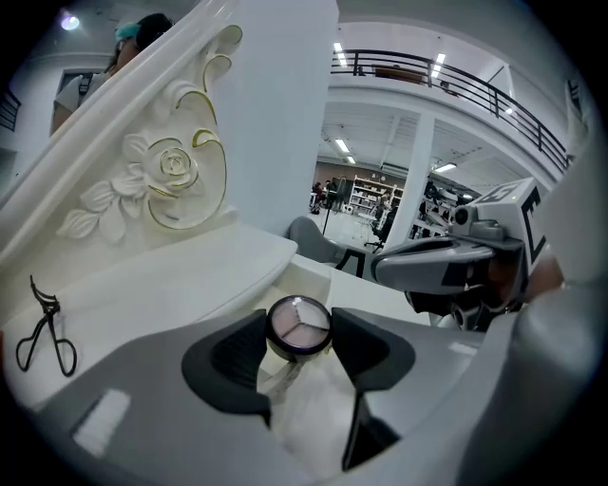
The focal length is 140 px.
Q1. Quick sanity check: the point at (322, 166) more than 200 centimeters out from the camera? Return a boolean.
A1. true

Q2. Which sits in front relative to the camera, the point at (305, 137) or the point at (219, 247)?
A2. the point at (219, 247)

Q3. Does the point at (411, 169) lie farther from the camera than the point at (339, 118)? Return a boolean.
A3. false

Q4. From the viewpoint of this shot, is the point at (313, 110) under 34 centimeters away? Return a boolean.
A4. false

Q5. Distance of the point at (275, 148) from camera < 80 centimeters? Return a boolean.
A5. true

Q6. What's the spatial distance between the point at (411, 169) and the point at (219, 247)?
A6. 249.4 centimeters

